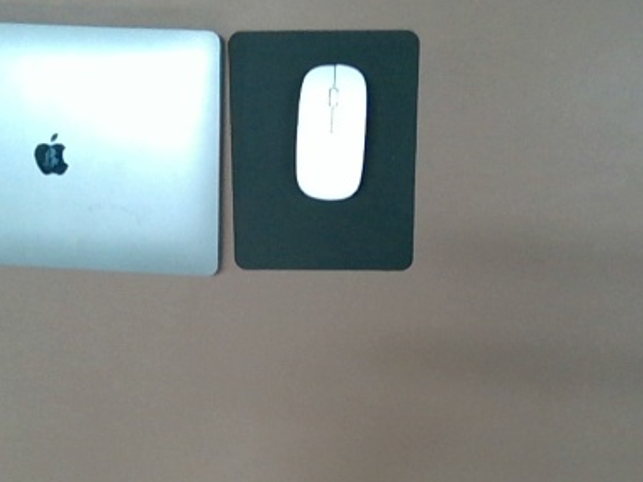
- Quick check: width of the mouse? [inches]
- Close to 2.3 inches.
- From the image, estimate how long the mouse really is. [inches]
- Roughly 4.5 inches.
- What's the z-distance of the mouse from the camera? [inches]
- Roughly 22.6 inches.
